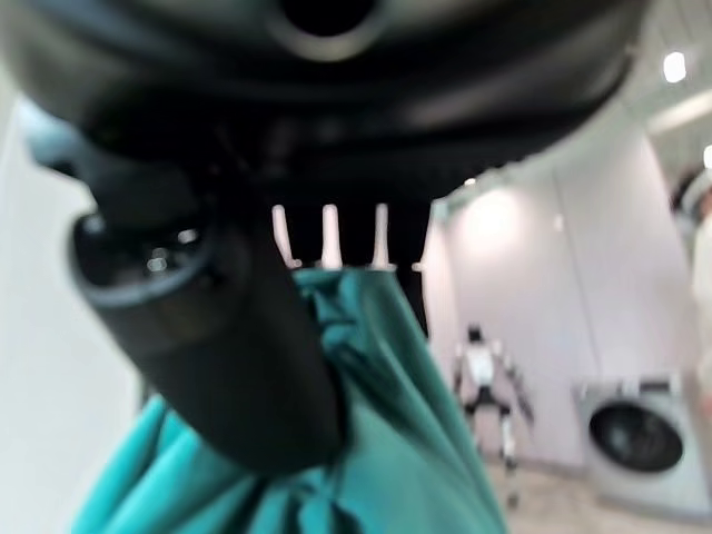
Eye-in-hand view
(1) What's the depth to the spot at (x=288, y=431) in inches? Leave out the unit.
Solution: 3.2
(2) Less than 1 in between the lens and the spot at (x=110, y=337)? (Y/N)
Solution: N
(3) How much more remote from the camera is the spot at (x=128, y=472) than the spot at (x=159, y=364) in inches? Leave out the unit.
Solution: 0.8
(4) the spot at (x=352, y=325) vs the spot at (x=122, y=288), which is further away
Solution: spot at (x=352, y=325)
